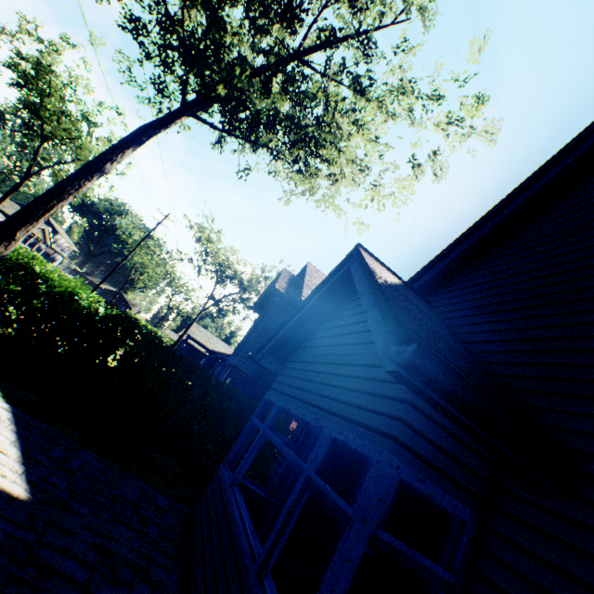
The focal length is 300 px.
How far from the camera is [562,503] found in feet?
7.36

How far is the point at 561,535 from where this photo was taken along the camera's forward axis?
2.14 metres

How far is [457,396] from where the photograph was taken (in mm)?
1896

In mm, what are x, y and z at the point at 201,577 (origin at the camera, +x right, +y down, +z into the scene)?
(-1159, 3419, 3617)

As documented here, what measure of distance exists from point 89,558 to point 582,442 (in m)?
4.98

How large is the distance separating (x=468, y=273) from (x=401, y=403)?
3.43 m

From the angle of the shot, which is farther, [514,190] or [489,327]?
[514,190]

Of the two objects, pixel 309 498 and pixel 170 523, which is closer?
pixel 170 523

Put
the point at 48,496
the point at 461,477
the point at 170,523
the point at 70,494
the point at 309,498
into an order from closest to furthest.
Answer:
the point at 461,477 → the point at 48,496 → the point at 70,494 → the point at 170,523 → the point at 309,498

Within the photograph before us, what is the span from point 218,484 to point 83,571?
228cm

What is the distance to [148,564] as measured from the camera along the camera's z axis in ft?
12.3

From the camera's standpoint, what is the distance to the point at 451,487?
8.45 ft

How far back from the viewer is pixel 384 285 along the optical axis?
331cm

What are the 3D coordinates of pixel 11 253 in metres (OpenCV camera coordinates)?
(-7.29, -1.10, 7.59)

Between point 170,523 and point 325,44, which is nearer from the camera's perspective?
point 170,523

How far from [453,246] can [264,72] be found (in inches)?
330

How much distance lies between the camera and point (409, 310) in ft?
10.1

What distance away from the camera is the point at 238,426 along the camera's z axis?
859 centimetres

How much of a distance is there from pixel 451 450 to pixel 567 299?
7.13ft

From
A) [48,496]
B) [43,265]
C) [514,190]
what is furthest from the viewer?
[43,265]

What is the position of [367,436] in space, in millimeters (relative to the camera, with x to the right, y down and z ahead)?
(647, 1290, 2742)

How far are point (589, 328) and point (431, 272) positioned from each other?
2.56m

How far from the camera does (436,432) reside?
262 cm
